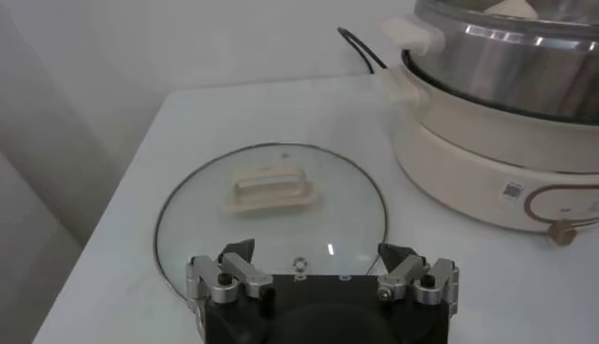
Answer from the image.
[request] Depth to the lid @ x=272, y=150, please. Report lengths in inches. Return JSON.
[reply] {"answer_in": 18.6}
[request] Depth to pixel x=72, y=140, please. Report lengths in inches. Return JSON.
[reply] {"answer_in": 25.6}
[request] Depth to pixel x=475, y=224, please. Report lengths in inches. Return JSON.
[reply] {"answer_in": 13.9}
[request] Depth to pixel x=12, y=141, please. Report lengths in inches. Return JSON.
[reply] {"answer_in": 24.7}
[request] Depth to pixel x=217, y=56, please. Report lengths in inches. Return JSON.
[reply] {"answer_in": 23.9}
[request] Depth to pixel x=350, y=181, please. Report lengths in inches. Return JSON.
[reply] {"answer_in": 16.1}
